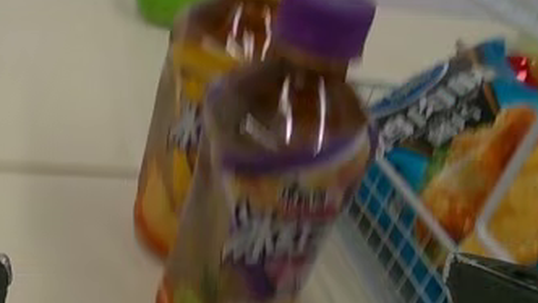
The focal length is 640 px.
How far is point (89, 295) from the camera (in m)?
0.296
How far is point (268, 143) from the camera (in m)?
0.202
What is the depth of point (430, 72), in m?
0.349
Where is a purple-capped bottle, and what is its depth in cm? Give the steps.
Location: (287, 148)
Opposite edges: (199, 160), (348, 197)
Apparent span = sqrt((348 - 199)^2 + (197 - 160)^2) = 154 px
Actual span: about 5.3 cm
Distance = focal length * actual span / apparent span = 640 * 5.3 / 154 = 22.0 cm
